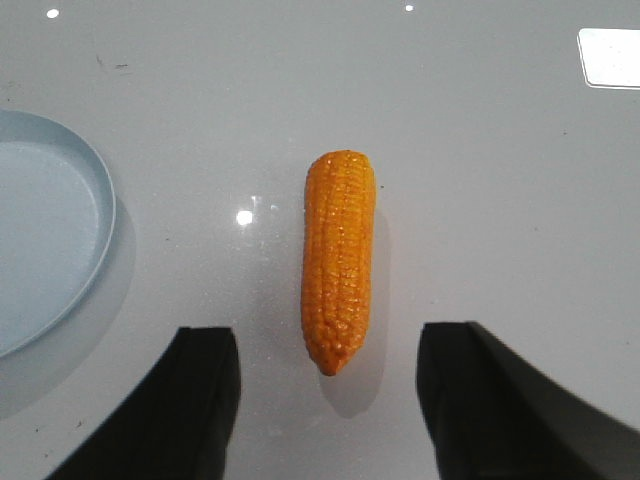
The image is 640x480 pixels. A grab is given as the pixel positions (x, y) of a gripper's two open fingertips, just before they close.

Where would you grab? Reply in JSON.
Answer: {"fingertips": [[286, 265], [390, 265]]}

